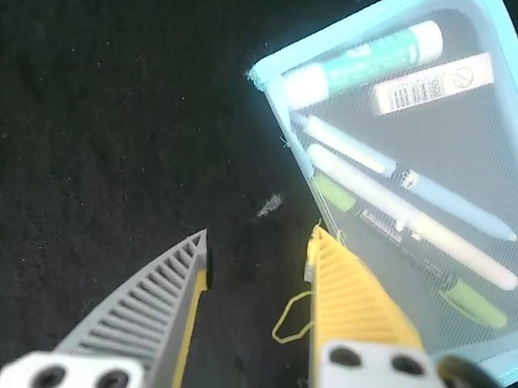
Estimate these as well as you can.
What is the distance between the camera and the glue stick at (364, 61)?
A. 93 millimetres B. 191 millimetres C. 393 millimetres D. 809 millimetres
B
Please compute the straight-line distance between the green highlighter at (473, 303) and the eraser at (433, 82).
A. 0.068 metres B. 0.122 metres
B
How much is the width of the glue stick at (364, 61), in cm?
1.8 centimetres
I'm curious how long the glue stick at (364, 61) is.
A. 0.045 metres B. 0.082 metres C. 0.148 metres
B
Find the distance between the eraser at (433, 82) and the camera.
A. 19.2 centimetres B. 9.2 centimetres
A
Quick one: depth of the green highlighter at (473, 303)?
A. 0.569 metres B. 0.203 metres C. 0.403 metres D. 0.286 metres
B
